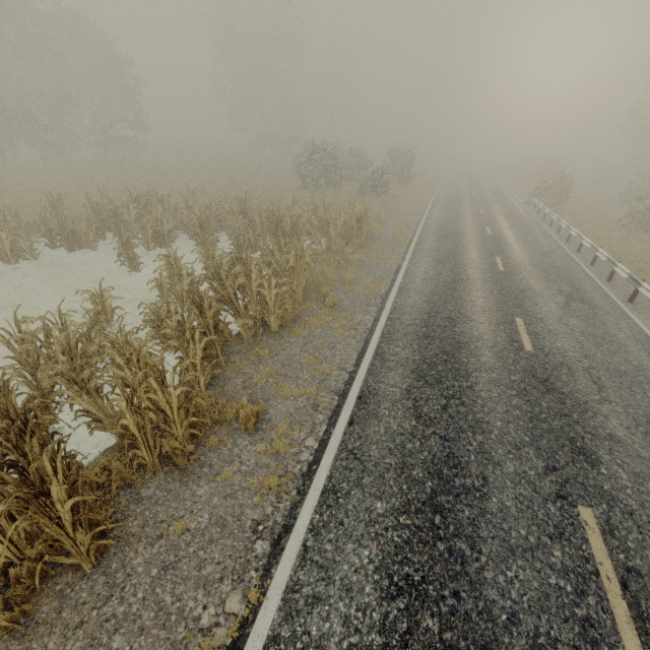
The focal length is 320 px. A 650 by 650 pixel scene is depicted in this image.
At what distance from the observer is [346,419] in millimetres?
5848

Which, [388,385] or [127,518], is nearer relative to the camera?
[127,518]

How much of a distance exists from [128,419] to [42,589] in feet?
6.26

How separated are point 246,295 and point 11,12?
32410 mm

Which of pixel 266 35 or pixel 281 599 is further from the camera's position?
pixel 266 35

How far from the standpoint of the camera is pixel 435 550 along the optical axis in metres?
4.01

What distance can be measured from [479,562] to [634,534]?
2246 millimetres

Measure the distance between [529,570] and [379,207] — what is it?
64.4ft

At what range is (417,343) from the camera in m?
8.01

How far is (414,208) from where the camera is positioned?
23.7 metres

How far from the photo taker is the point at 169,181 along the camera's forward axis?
26.3 m

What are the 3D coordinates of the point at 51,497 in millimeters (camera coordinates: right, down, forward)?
(-2724, 1713, 3234)

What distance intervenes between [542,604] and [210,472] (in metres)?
4.46

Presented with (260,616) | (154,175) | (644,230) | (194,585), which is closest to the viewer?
(260,616)

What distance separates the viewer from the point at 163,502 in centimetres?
457

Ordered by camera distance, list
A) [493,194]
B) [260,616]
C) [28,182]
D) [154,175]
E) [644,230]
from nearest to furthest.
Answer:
[260,616] < [644,230] < [28,182] < [154,175] < [493,194]

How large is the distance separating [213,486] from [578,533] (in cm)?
500

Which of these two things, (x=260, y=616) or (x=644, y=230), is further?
(x=644, y=230)

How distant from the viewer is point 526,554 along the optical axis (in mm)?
4012

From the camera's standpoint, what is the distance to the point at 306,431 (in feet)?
18.9
